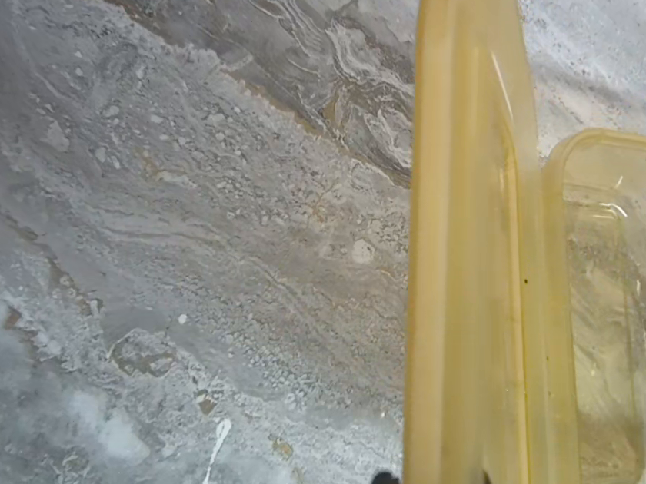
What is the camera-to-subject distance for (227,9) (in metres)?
0.24

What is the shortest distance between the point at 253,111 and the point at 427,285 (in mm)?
176

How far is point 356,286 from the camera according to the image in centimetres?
23.6

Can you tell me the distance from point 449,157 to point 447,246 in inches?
0.53

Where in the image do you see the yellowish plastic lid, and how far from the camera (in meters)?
[469, 209], 0.078 meters

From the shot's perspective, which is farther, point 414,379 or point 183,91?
point 183,91

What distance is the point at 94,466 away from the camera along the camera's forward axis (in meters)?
0.22

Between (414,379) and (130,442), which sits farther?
(130,442)

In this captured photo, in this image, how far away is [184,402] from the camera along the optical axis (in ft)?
0.73

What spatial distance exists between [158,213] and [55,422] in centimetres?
7.7

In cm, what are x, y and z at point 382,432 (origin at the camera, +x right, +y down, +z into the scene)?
(2.8, 7.7, 23.1)

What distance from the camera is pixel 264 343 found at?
22.8 centimetres

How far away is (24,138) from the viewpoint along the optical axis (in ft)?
0.73

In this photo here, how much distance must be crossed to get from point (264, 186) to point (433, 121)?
158 millimetres

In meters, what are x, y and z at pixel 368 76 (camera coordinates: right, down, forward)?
(0.023, -0.075, 0.246)

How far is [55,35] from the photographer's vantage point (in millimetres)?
227

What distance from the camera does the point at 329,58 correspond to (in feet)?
0.80
